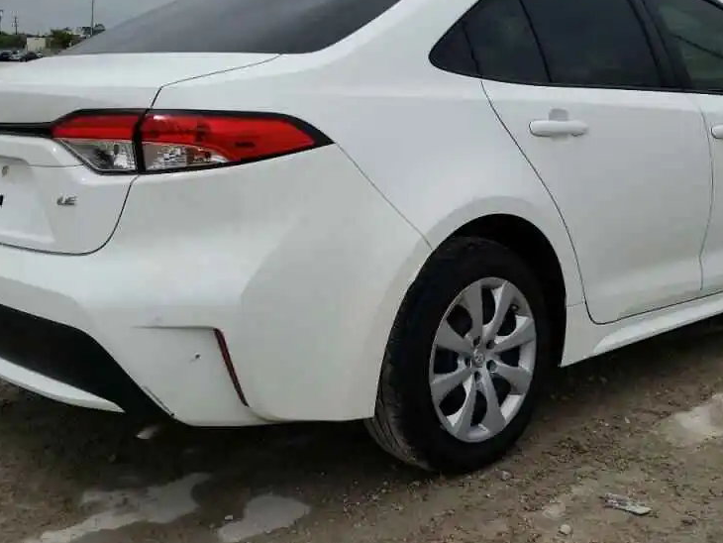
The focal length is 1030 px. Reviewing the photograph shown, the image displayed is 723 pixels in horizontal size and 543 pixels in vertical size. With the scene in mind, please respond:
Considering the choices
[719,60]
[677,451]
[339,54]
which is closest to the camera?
[339,54]

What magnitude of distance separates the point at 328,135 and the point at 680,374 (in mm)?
2147

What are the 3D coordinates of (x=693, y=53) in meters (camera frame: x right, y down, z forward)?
(1.29, -0.85, 3.96)

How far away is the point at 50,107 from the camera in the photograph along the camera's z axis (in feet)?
8.69

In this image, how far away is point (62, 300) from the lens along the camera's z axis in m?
2.59

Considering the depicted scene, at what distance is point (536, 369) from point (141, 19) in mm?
1848

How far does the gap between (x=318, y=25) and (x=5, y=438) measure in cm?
173

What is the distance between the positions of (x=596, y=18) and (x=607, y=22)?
0.06m

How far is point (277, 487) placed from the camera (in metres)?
3.12

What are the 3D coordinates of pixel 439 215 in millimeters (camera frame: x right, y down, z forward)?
(213, -154, 2824)

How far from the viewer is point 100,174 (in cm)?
257

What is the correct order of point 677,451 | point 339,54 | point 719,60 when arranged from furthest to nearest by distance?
point 719,60
point 677,451
point 339,54

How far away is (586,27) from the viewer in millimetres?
3537

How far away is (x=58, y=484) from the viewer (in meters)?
3.13

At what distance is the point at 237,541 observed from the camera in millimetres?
2799

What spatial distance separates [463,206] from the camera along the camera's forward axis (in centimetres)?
288

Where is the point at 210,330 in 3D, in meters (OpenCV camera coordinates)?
(-0.37, 0.14, 2.53)

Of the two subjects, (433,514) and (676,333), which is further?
(676,333)

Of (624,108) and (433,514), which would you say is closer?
(433,514)

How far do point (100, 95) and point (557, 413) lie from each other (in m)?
2.00

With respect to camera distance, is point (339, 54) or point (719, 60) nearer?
point (339, 54)

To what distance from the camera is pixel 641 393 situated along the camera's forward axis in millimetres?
3896

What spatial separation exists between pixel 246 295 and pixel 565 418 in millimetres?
1575
